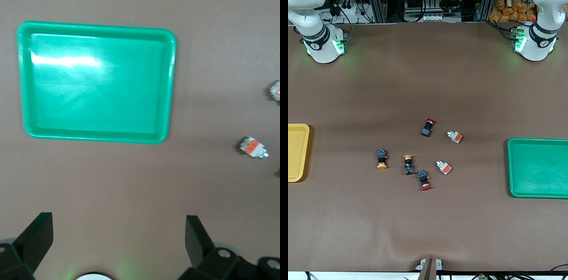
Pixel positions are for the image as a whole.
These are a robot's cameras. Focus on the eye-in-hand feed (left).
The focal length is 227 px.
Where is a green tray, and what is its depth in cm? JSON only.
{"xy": [97, 82], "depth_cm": 52.3}
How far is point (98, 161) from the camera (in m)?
0.58
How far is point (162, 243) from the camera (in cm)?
65.3
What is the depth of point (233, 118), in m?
0.56
